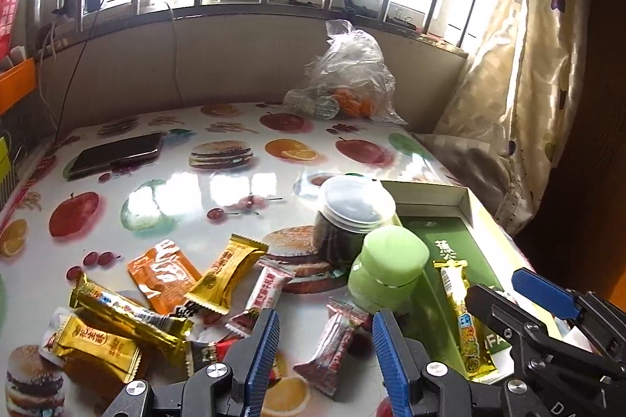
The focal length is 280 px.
Input: Of the phone or the light green jar, which would a left-moving sweep hit last?
Output: the phone
Input: To group a napkin with the phone, which side of the photo, right or left, should it be placed on?
Output: left
Input: Moving a pointer leftward across the image, is the long gold snack bar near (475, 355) reached after the small red snack packet near (319, 372)?
Output: no
Input: If the long gold snack bar is struck on the side facing away from the small red snack packet near (319, 372), which way does it get knocked from the camera's view, left or right?
Output: left
